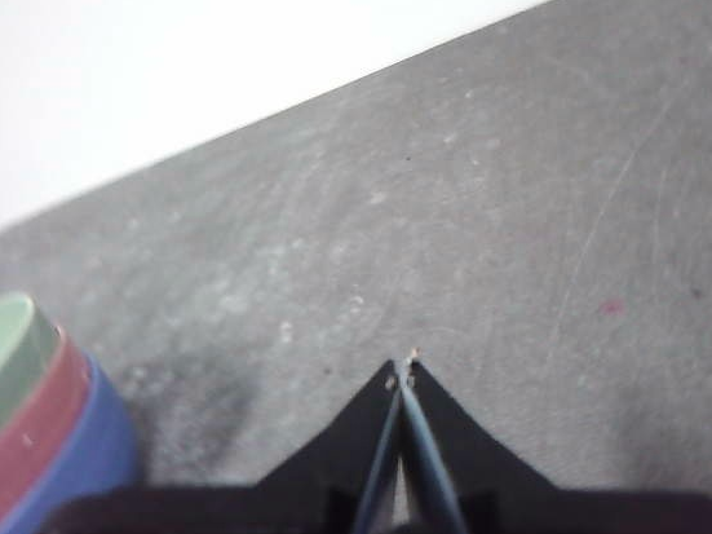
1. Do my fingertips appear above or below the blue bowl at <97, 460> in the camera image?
Above.
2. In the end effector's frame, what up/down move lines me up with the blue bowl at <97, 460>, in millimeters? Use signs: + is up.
-105
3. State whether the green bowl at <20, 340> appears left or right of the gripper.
left
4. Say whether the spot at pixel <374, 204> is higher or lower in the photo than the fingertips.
Higher.
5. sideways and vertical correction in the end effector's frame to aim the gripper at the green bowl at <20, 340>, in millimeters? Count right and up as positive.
-167, -52
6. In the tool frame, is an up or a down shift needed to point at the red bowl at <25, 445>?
down
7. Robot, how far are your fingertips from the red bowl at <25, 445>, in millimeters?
188
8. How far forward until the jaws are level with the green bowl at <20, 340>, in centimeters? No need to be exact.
11
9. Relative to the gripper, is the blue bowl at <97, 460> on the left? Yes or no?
Yes.
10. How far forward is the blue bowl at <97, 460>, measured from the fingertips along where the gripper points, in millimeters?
97
